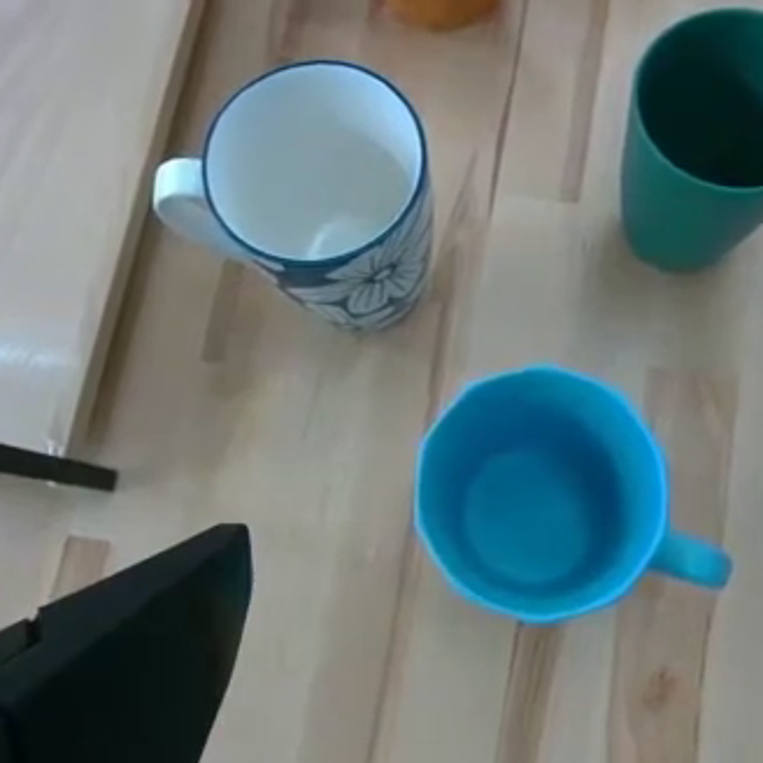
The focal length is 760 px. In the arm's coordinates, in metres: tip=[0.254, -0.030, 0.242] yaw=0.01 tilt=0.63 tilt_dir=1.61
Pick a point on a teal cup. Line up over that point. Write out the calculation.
Teal cup: pixel (738, 89)
Where the gripper would land: (495, 604)
Error right in the picture ≈ 0.105 m
Error up in the picture ≈ 0.211 m
Picture right, in the arm's axes = (cos(yaw), sin(yaw)) = (cos(0.01), sin(0.01)) = (1.000, 0.010)
Picture up, in the arm's axes = (-sin(yaw), cos(yaw)) = (-0.010, 1.000)
Move = error right · picture right + error up · picture up = 0.105 · (1.000, 0.010) + 0.211 · (-0.010, 1.000) = (0.103, 0.212) m
Goal = tip + move = (0.254, -0.030) + (0.103, 0.212) = (0.357, 0.182) m
Distance to move = √(0.103² + 0.212²) = 0.236 m
Lined up to begin with (within 0.02 m)? 0.236 ≥ 0.02, so no
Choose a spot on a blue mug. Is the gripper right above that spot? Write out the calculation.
Blue mug: pixel (543, 478)
Where the gripper would land: (495, 604)
Error right in the picture ≈ 0.025 m
Error up in the picture ≈ 0.060 m
Picture right, in the arm's axes = (cos(yaw), sin(yaw)) = (cos(0.01), sin(0.01)) = (1.000, 0.010)
Picture up, in the arm's axes = (-sin(yaw), cos(yaw)) = (-0.010, 1.000)
Move = error right · picture right + error up · picture up = 0.025 · (1.000, 0.010) + 0.060 · (-0.010, 1.000) = (0.024, 0.060) m
Goal = tip + move = (0.254, -0.030) + (0.024, 0.060) = (0.278, 0.030) m
Distance to move = √(0.024² + 0.060²) = 0.065 m
Lined up (within 0.02 m)? 0.065 ≥ 0.02, so no
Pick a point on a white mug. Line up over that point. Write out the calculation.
White mug: pixel (303, 194)
Where the gripper would land: (495, 604)
Error right in the picture ≈ -0.076 m
Error up in the picture ≈ 0.163 m
Picture right, in the arm's axes = (cos(yaw), sin(yaw)) = (cos(0.01), sin(0.01)) = (1.000, 0.010)
Picture up, in the arm's axes = (-sin(yaw), cos(yaw)) = (-0.010, 1.000)
Move = error right · picture right + error up · picture up = -0.076 · (1.000, 0.010) + 0.163 · (-0.010, 1.000) = (-0.078, 0.162) m
Goal = tip + move = (0.254, -0.030) + (-0.078, 0.162) = (0.176, 0.132) m
Distance to move = √((-0.078)² + 0.162²) = 0.180 m
Lined up to begin with (within 0.02 m)? 0.180 ≥ 0.02, so no
